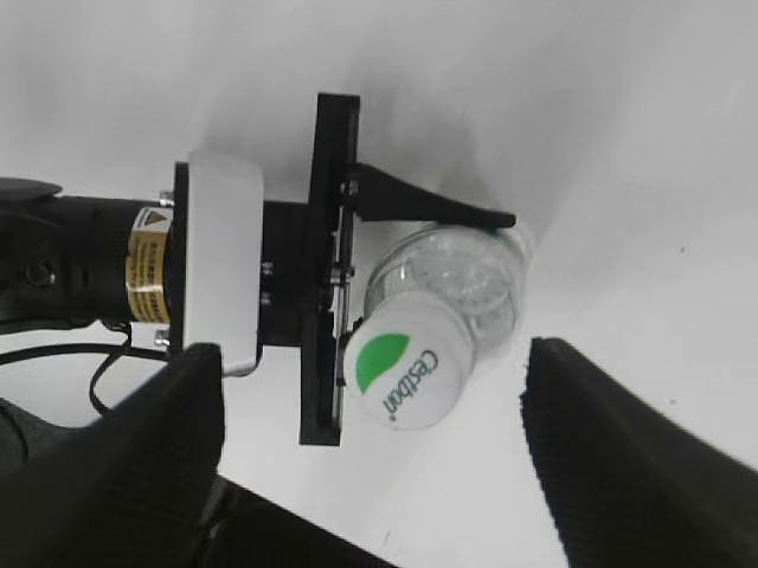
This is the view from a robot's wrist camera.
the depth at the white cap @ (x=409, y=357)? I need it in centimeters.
14.8 cm from the camera.
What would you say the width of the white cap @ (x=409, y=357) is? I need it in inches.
Something like 1.2 in.
